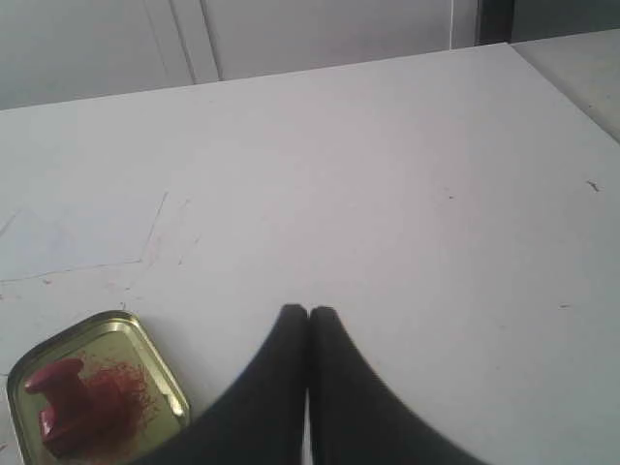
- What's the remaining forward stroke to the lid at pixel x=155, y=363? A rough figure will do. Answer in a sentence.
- The along-axis distance from the fingertips to the lid at pixel x=155, y=363 works out to 16 cm.
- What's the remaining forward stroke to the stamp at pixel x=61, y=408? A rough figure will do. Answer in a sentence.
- The along-axis distance from the fingertips to the stamp at pixel x=61, y=408 works out to 11 cm.
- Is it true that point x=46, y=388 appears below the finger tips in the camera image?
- Yes.
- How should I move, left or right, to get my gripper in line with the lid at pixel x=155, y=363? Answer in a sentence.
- To bring the tool in line with the lid at pixel x=155, y=363, nudge it left.
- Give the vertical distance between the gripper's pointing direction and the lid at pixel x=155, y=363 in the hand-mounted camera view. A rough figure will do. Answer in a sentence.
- In the gripper frame, the vertical correction needed to align with the lid at pixel x=155, y=363 is 13 cm down.
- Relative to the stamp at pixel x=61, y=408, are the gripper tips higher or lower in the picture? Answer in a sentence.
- In the picture, the gripper tips appear higher than the stamp at pixel x=61, y=408.
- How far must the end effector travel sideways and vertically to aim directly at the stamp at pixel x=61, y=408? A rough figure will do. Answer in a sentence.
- For a straight-on approach to the stamp at pixel x=61, y=408, shift the end effector 13 cm left and 12 cm down.
